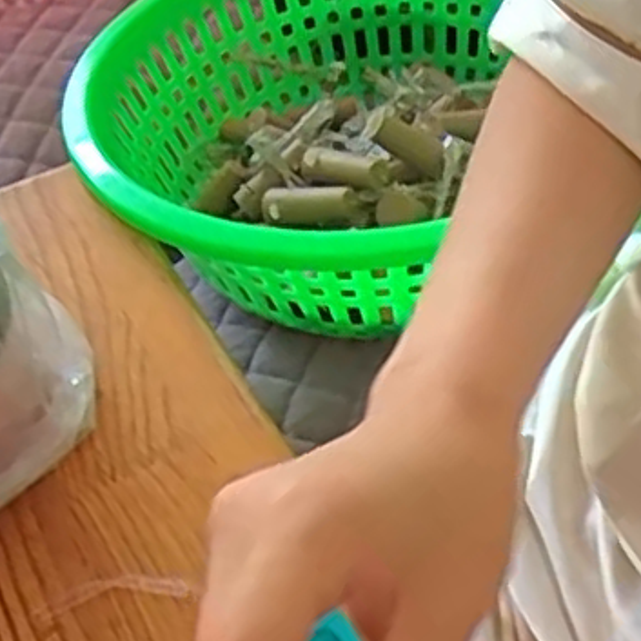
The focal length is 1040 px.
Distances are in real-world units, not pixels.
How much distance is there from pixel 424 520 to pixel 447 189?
1.146 ft

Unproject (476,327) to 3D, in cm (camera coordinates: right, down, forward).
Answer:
(4.4, 0.2, 29.1)

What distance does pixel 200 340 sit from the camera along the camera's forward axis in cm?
45.7

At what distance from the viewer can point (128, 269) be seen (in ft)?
1.58

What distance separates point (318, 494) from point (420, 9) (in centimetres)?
51.7

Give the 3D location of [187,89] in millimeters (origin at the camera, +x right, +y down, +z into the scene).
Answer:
(-83, -145, 652)

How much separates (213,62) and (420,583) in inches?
19.38

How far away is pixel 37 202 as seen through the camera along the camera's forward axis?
50.9cm

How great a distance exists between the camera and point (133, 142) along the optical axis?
60.2 cm

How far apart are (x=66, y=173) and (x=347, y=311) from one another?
15.6cm

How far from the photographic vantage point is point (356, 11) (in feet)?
2.25

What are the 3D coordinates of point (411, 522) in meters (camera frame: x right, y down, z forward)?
(0.020, 0.045, 0.234)

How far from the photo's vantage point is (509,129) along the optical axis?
36.1 centimetres

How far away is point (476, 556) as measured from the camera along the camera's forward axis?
24.5 cm

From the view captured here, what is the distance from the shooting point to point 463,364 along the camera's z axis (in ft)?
0.92

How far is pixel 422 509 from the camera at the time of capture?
0.24 m

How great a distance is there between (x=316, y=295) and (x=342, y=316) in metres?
0.02
